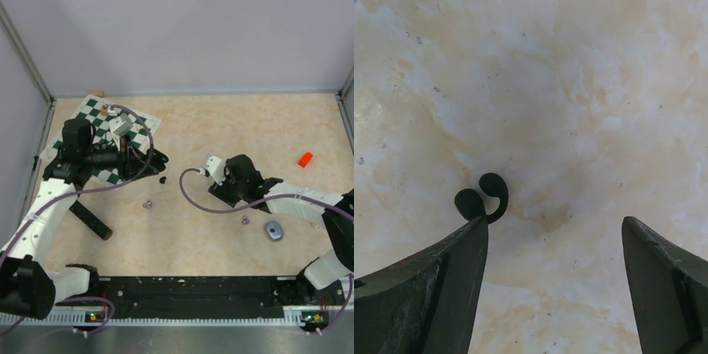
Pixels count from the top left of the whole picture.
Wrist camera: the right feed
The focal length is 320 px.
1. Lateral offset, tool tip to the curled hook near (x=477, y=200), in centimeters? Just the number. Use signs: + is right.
-4.0
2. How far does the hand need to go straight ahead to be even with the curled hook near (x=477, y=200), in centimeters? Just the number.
1.7
